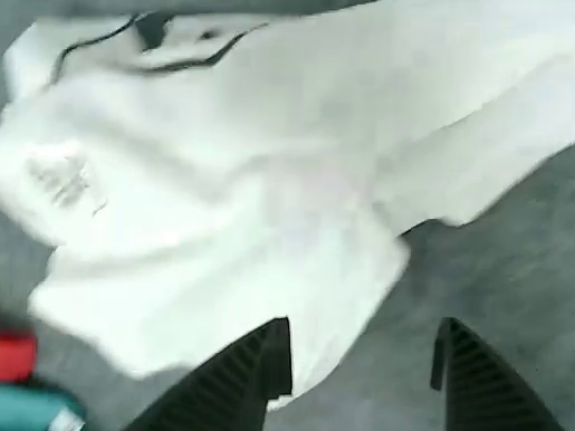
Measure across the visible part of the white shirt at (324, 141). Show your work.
Physical span ~ 16.8 cm
Edge pixels: (315, 14), (340, 358)
Span in the image = sqrt((340 - 315)**2 + (358 - 14)**2) = 345 px
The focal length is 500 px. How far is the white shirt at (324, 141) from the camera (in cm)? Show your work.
Depth = focal length * physical span / span in the image = 500 * 16.8 / 345 = 24.3 cm
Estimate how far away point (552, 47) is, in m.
0.226
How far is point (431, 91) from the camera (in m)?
0.235
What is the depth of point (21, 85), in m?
0.261
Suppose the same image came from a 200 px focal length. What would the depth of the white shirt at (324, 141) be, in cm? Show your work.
Depth = focal length * physical span / span in the image = 200 * 16.8 / 345 = 9.7 cm
